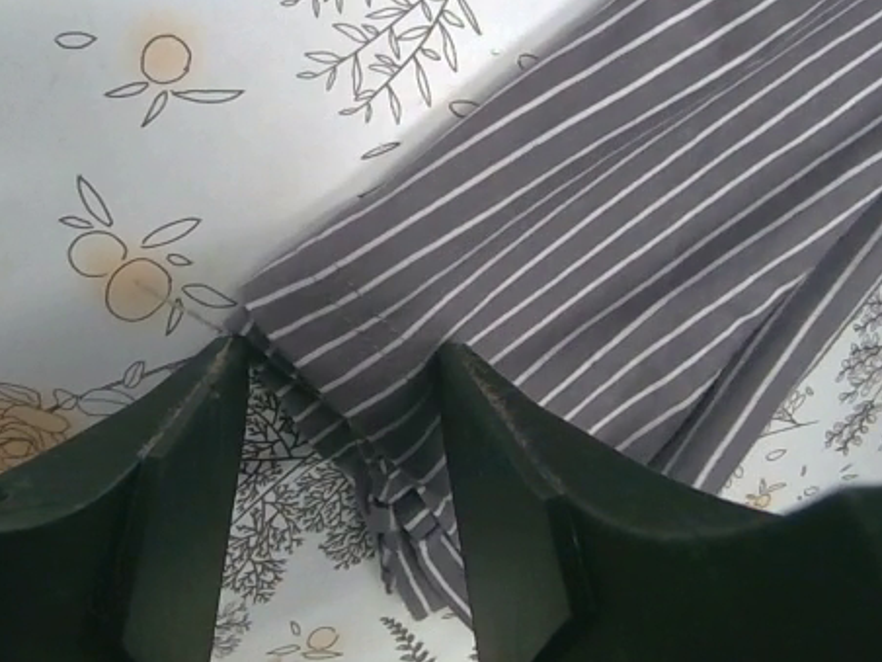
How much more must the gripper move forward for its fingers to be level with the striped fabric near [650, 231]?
1.2 in.
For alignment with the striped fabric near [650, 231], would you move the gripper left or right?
Right.
